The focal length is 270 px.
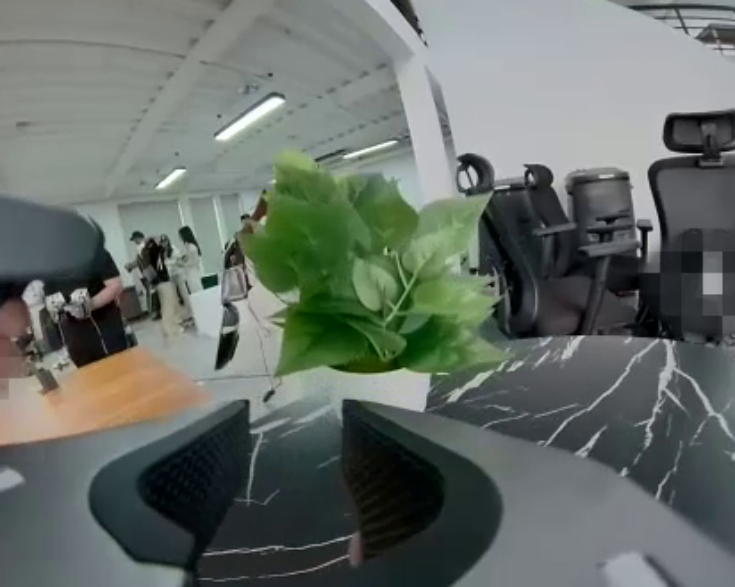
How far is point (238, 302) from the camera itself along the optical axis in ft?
4.48

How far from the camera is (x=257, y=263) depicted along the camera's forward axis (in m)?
0.22

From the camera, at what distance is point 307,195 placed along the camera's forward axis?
0.835 feet

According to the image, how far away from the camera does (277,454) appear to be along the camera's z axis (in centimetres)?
24.4

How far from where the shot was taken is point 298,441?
10.23 inches

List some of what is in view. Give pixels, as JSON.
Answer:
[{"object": "plant", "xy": [366, 273]}]
